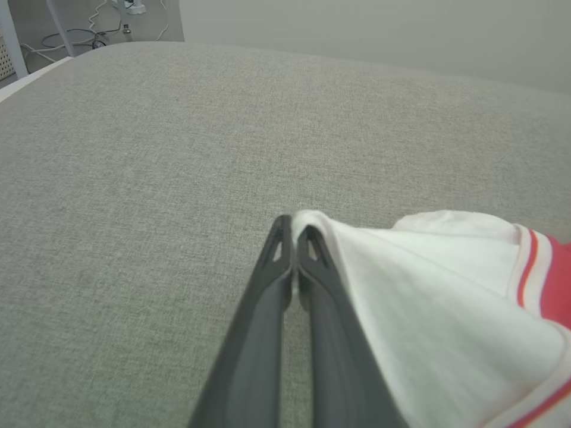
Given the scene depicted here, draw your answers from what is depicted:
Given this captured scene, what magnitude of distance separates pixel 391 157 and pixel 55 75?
0.349 m

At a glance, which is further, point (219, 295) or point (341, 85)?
point (341, 85)

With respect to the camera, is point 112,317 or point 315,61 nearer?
point 112,317

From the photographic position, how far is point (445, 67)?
550 mm

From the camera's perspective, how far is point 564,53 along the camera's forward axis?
1.631ft

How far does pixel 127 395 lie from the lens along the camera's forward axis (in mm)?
118

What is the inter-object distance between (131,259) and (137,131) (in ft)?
0.375

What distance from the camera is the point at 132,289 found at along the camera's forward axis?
142mm

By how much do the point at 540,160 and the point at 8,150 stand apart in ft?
1.316

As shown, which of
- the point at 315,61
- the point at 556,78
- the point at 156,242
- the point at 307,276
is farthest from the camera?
the point at 556,78

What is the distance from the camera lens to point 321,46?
563 mm

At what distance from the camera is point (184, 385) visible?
122mm

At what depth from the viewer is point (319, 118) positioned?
241mm

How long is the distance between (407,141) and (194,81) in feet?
0.664

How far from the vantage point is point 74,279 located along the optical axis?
0.143 meters

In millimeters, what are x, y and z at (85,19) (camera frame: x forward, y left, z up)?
(1400, 1022, 993)

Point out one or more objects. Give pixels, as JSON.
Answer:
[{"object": "white sleeve", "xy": [438, 297]}]

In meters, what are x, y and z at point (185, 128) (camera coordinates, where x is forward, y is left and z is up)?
(0.222, 0.077, 0.067)
